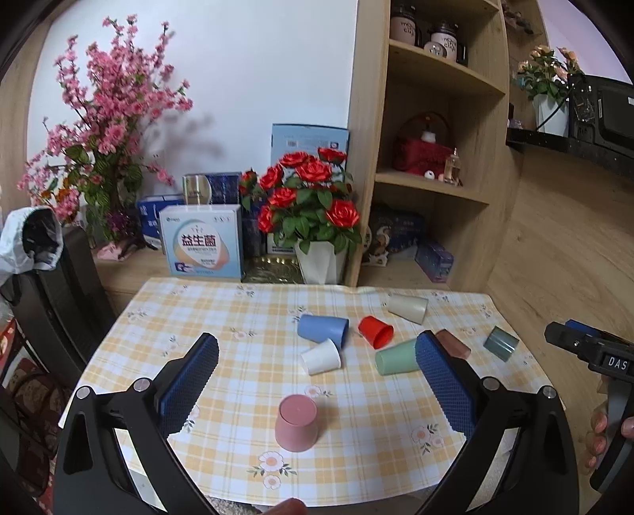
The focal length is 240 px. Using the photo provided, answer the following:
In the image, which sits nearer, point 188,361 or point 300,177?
point 188,361

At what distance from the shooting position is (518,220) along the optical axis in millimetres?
590

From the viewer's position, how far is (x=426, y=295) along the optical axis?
736 millimetres

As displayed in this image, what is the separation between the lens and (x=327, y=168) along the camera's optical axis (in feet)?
1.674

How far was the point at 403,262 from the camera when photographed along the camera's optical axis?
976 millimetres

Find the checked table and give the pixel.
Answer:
[222,467]

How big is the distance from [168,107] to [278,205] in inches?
22.26

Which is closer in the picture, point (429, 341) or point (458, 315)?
point (429, 341)

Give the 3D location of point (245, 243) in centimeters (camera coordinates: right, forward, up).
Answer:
(-25.2, 86.0, 7.1)

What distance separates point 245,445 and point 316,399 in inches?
6.21

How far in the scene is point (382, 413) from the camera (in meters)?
0.378

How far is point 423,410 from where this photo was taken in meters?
0.377

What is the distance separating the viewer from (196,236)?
70.0cm

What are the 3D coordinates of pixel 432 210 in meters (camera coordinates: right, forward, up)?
(0.514, 0.967, 0.231)

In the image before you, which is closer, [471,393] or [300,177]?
[471,393]

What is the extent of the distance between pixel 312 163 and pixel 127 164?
31.17 inches

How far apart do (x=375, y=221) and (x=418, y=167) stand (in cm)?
25.1

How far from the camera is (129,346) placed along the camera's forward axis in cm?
43.0
